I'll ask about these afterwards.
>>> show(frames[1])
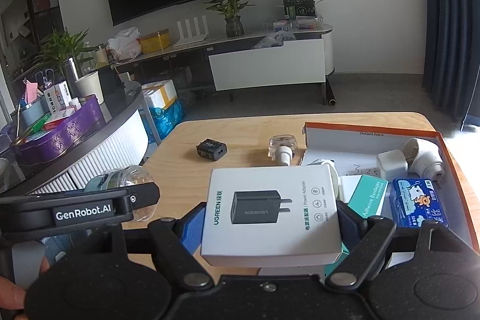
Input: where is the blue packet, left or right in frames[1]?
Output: right
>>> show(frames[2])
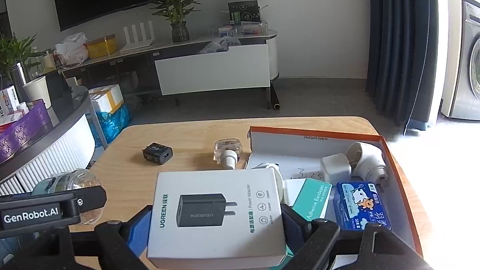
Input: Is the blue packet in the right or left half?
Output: right
